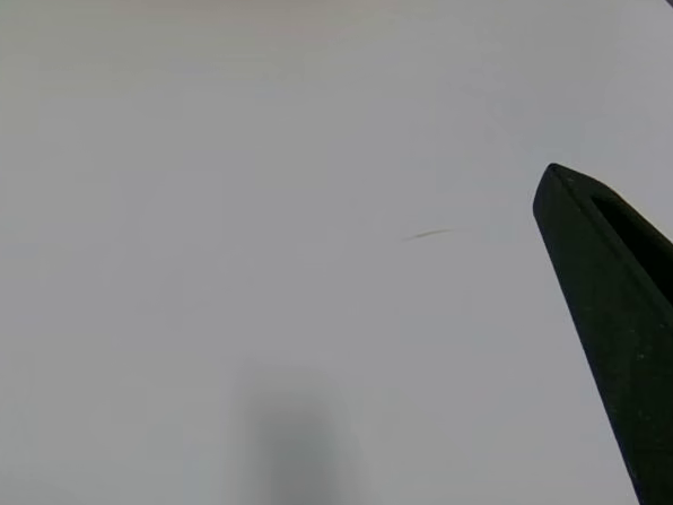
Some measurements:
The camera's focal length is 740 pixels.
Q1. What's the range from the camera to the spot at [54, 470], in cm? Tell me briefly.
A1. Somewhere near 18.2 cm.

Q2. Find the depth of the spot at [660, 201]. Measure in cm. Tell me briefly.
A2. The camera is 33.4 cm from the spot at [660, 201].

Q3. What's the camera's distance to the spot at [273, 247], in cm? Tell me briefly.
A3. Close to 25.9 cm.

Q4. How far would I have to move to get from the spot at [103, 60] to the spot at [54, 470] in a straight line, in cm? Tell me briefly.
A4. The distance is about 20.2 cm.

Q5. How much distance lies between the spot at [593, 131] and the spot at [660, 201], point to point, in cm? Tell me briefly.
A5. Estimated: 4.8 cm.

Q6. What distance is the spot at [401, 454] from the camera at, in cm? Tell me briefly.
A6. Roughly 21.4 cm from the viewpoint.

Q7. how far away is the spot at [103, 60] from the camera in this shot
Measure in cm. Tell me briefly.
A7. Around 31.9 cm.

